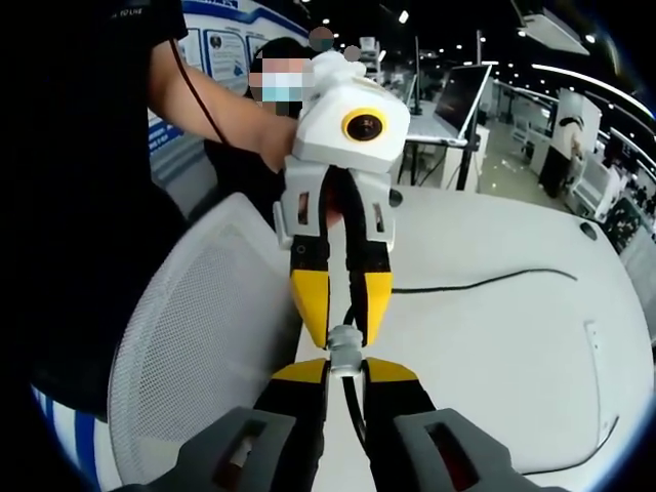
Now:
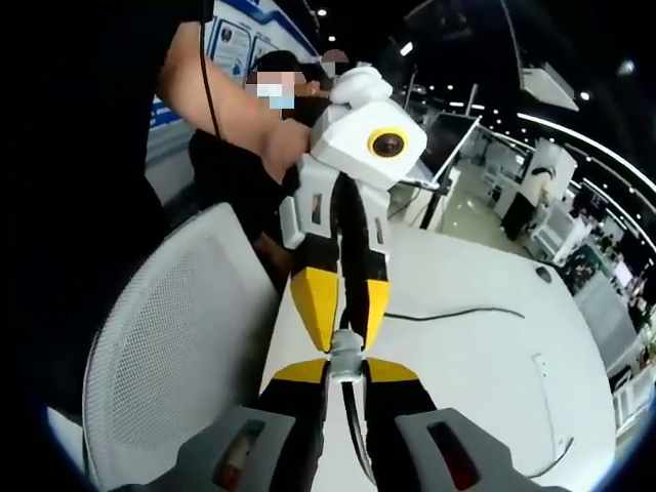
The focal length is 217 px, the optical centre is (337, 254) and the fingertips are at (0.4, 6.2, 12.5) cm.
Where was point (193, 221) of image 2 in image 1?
[207, 216]
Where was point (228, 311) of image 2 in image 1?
[255, 297]
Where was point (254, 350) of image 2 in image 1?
[287, 333]
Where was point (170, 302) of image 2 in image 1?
[193, 298]
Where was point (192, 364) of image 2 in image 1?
[221, 356]
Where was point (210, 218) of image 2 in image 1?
[225, 210]
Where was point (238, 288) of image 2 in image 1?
[263, 273]
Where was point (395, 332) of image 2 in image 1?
[435, 305]
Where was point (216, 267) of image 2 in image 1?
[238, 256]
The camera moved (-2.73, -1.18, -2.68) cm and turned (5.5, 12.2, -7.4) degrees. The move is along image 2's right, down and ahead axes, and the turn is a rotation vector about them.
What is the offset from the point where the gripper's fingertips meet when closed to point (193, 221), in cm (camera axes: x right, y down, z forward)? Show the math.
In image 1: (207, 216)
Lens distortion: too large to triangulate
Estimated depth: about 24.7 cm
Right of the camera: about -19.8 cm
Down from the camera: about -4.5 cm
Offset = (right, down, depth) - fingertips = (-19.8, -4.5, 24.7) - (0.4, 6.2, 12.5) = (-20.2, -10.7, 12.2) cm
Between the fingers? no
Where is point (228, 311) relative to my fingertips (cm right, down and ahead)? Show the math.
In image 1: (255, 297)
Lens distortion: too large to triangulate
Estimated depth: about 30.0 cm
Right of the camera: about -17.2 cm
Down from the camera: about 8.8 cm
Offset = (right, down, depth) - fingertips = (-17.2, 8.8, 30.0) - (0.4, 6.2, 12.5) = (-17.6, 2.6, 17.5) cm
Between the fingers? no
